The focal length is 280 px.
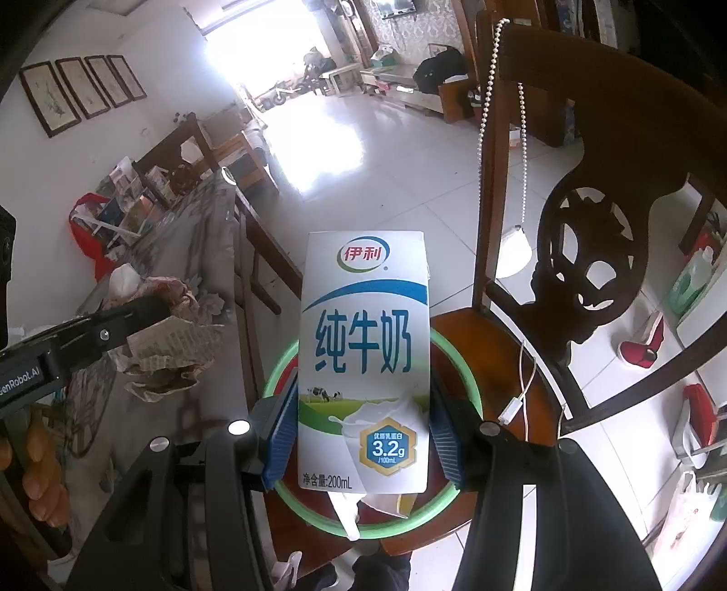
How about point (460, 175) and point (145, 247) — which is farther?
point (460, 175)

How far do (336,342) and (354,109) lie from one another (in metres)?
3.569

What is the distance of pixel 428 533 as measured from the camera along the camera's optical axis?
0.362 m

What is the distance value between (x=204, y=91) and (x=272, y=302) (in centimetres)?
321.0

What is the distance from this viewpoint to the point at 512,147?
149.1 cm

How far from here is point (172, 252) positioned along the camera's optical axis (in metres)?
0.460

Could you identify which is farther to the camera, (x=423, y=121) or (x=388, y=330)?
(x=423, y=121)

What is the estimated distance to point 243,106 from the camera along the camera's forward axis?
8.861 feet

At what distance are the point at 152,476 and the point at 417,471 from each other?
91 mm

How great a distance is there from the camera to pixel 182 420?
0.773 feet

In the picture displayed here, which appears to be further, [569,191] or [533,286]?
[533,286]

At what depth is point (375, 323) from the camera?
10.7cm

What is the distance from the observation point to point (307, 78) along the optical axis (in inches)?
145.55

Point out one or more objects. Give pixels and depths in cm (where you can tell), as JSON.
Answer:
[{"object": "bead chain", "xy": [488, 92]}, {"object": "white cable", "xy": [523, 387]}, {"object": "chair seat", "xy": [491, 346], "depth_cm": 52.4}, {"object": "milk carton", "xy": [364, 364], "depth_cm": 10.3}]

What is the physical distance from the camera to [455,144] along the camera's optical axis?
5.515 feet

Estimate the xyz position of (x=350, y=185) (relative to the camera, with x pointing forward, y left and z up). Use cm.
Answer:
(174.4, 9.1, 80.8)

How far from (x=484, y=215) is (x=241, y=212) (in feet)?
2.016

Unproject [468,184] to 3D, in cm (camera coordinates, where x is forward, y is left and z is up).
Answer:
(140.8, -59.5, 69.3)
